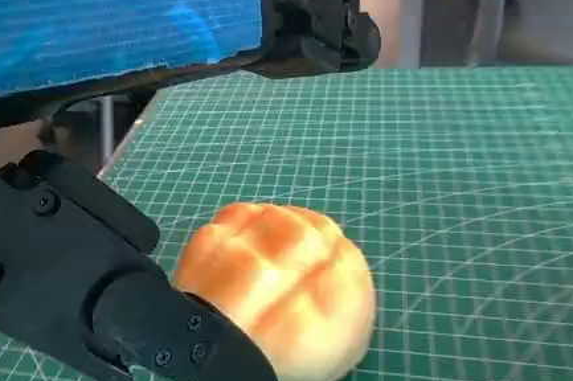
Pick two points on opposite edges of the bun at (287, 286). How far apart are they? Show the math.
Real span ≈ 7.6 cm
Endpoints: (214, 213), (360, 359)
Apparent span = √((360 - 214)² + (359 - 213)²) = 206 px
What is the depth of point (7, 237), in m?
0.075
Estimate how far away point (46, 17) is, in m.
0.062
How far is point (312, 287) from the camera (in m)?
0.177
